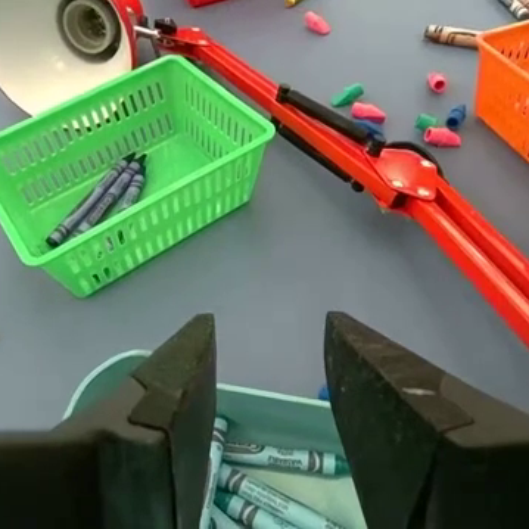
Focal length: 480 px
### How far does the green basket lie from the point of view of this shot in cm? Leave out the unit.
34

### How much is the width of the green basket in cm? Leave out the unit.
15

